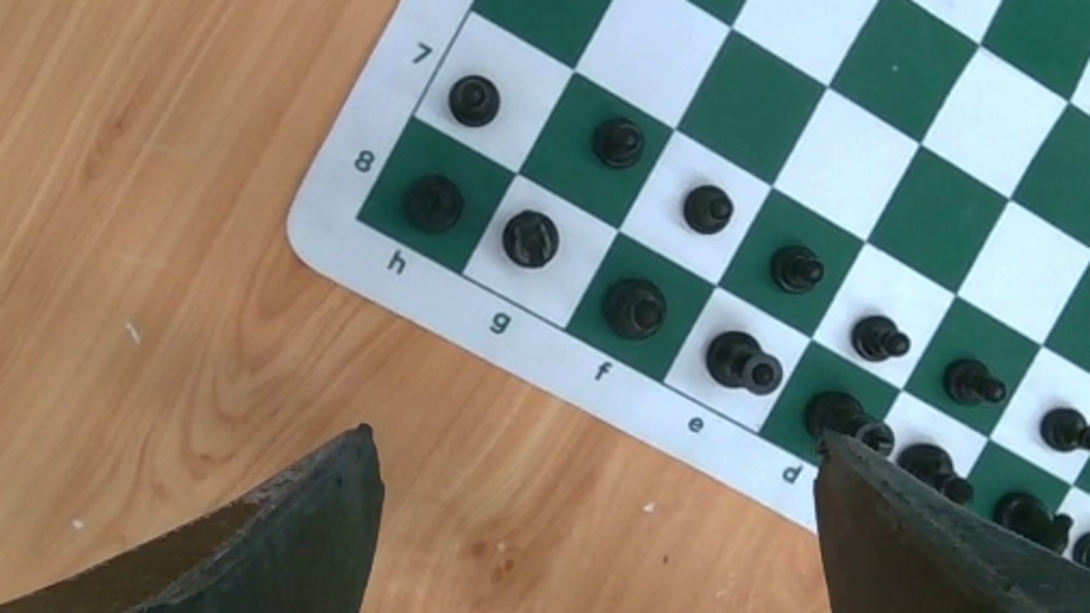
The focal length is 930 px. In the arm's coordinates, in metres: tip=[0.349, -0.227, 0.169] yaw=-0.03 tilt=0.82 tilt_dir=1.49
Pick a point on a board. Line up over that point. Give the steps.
Board: at (947, 31)
Going straight down, the gripper lands at: (565, 361)
Gap right in the image ≈ 0.124 m
Gap up in the image ≈ 0.111 m
Image right, in the arm's axes = (cos(yaw), sin(yaw)) = (cos(-0.03), sin(-0.03)) = (1.000, -0.030)
Image up, in the arm's axes = (-sin(yaw), cos(yaw)) = (0.030, 1.000)
Move = gap right × image right + gap up × image up = 0.124 × (1.000, -0.030) + 0.111 × (0.030, 1.000) = (0.127, 0.107) m
Target = tip + move = (0.349, -0.227) + (0.127, 0.107) = (0.476, -0.120) m
Distance to move = √(0.127² + 0.107²) = 0.166 m
Lined up already (within 0.02 m)? 0.166 ≥ 0.02, so no
